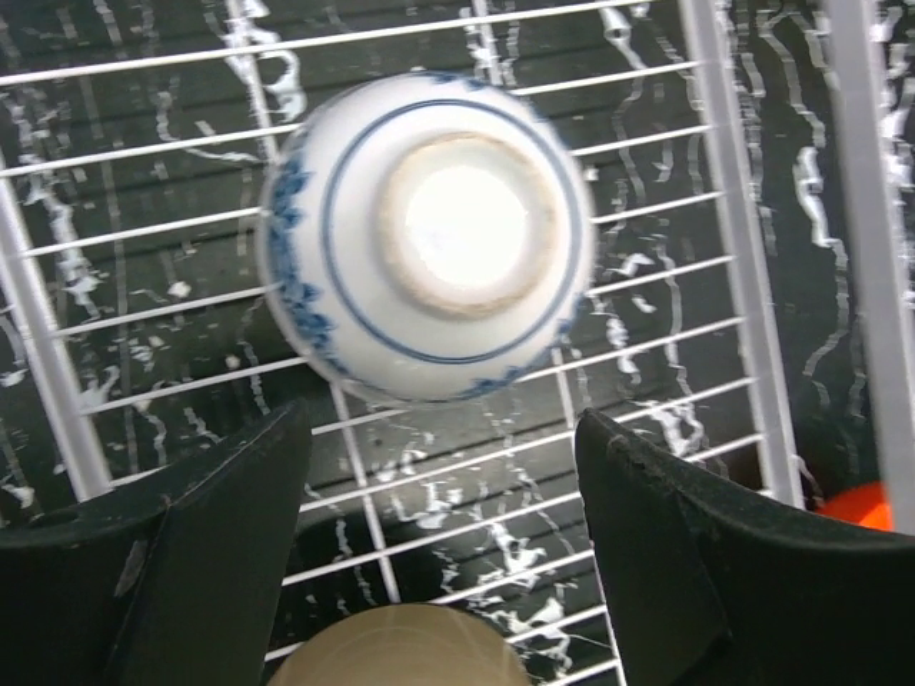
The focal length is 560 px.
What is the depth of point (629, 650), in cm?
10.5
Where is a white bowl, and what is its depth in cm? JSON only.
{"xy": [426, 235], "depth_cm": 14.6}
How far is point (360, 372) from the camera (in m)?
0.17
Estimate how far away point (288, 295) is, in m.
0.17
